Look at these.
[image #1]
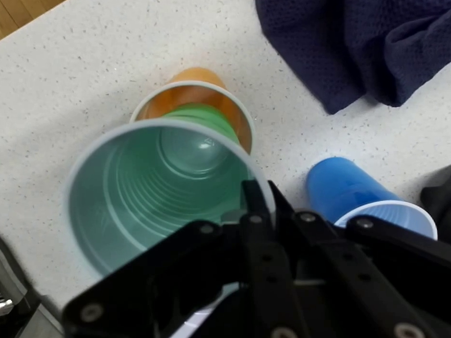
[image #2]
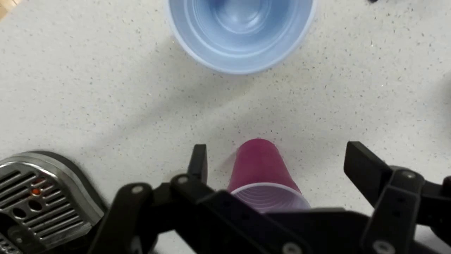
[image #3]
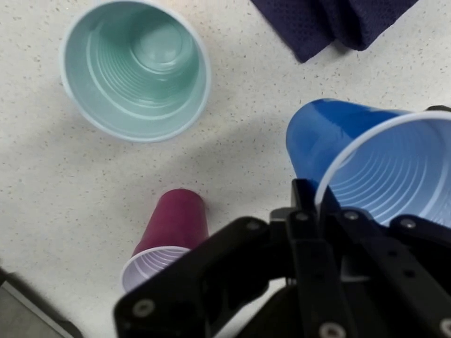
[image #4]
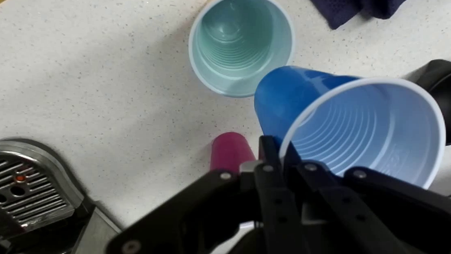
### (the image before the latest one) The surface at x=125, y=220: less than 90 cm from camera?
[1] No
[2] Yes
2

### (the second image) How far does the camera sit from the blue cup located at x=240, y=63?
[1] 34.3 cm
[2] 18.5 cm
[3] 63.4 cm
2

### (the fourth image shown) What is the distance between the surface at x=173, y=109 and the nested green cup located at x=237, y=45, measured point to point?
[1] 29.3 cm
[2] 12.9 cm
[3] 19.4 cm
2

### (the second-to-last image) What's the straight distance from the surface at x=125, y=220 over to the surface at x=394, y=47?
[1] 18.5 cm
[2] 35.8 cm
2

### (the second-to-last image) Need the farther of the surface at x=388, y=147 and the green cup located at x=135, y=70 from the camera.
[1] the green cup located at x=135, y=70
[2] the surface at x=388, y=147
1

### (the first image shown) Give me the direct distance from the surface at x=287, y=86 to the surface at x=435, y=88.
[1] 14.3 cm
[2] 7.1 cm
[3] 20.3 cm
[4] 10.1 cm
1

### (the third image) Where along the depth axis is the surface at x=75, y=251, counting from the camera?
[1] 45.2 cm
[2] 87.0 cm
1

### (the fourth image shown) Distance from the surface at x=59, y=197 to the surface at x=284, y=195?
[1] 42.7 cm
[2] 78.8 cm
1

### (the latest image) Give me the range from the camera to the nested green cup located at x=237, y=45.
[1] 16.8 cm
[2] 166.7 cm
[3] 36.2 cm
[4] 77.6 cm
3

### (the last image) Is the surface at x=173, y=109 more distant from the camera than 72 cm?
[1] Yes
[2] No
2

